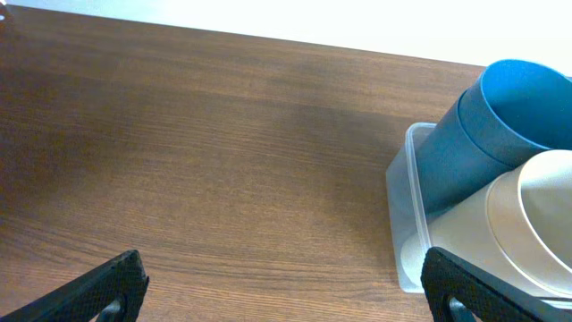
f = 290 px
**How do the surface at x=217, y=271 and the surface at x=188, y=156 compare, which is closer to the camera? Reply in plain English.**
Of the surface at x=188, y=156 and the surface at x=217, y=271, the one nearer the lens is the surface at x=217, y=271.

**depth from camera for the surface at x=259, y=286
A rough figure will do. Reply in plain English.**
Measured from the camera, the surface at x=259, y=286 is 33 centimetres away.

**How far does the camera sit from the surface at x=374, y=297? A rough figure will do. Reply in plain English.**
As far as I can tell, the surface at x=374, y=297 is 33 centimetres from the camera.

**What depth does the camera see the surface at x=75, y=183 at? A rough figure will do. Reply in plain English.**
Seen from the camera, the surface at x=75, y=183 lies at a depth of 37 centimetres.

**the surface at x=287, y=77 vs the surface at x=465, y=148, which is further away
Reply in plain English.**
Of the surface at x=287, y=77 and the surface at x=465, y=148, the one sitting further away is the surface at x=287, y=77.

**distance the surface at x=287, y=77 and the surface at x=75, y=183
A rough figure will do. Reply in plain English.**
distance from the surface at x=287, y=77 to the surface at x=75, y=183 is roughly 34 centimetres

